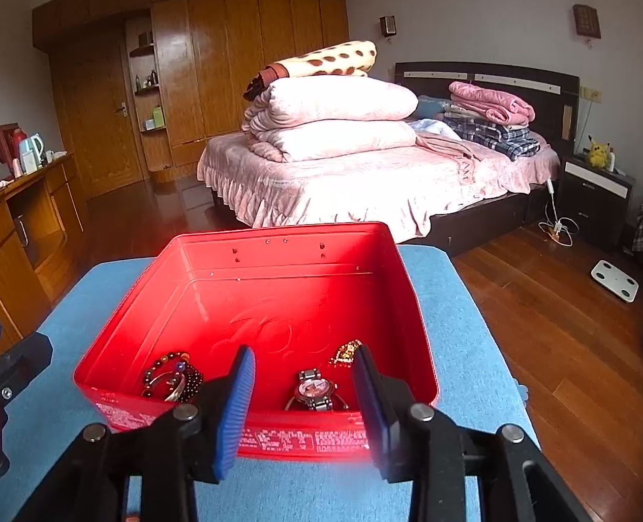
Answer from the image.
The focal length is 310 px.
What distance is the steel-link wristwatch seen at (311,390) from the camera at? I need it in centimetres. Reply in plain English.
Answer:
It's 22.0 centimeters away.
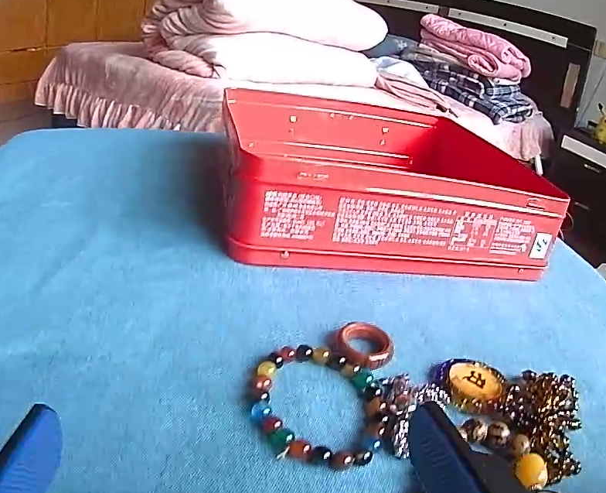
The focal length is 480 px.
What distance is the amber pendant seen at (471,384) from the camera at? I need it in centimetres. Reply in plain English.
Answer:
It's 20.9 centimeters away.
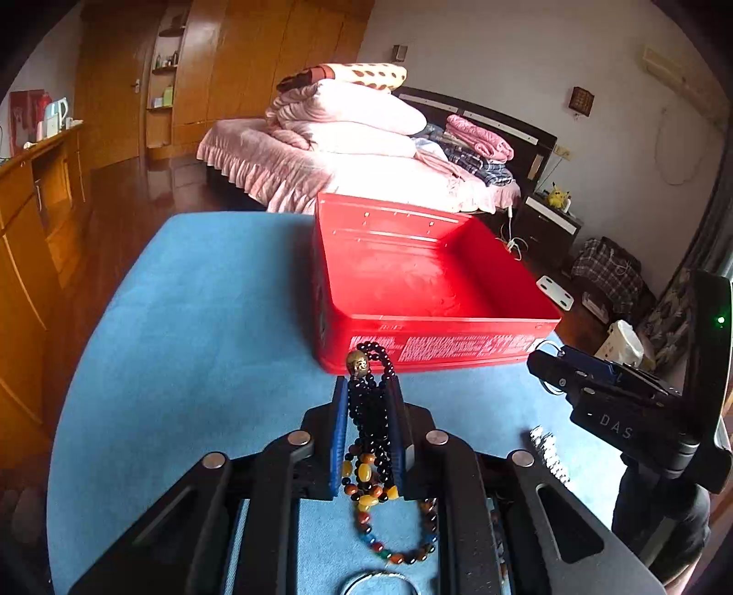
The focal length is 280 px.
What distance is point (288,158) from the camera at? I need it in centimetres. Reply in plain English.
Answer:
It's 96.7 centimeters away.
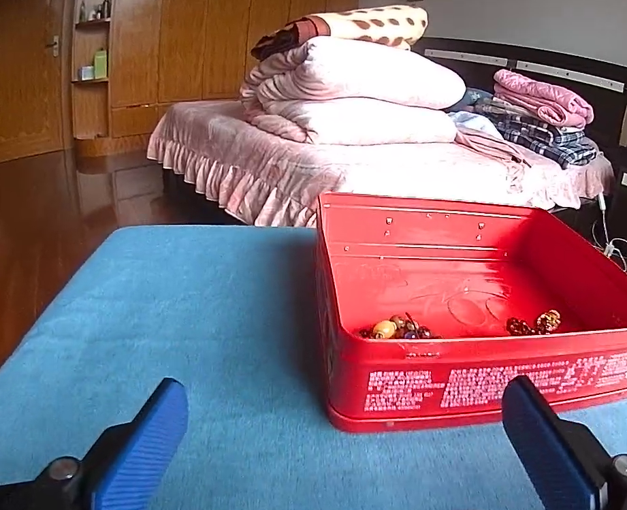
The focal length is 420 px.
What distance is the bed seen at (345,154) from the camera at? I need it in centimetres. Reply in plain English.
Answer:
It's 108.6 centimeters away.
